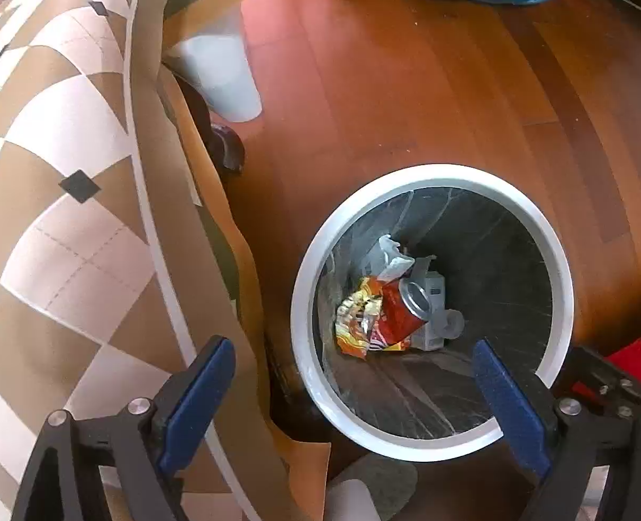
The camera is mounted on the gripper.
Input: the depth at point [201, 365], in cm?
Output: 9.3
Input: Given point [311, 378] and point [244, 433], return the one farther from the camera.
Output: point [311, 378]
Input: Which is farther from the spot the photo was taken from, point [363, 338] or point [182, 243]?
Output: point [363, 338]
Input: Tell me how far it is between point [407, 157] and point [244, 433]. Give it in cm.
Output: 48.7
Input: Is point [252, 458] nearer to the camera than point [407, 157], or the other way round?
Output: point [252, 458]
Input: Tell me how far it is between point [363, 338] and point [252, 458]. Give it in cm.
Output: 26.2
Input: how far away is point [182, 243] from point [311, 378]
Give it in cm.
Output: 13.5
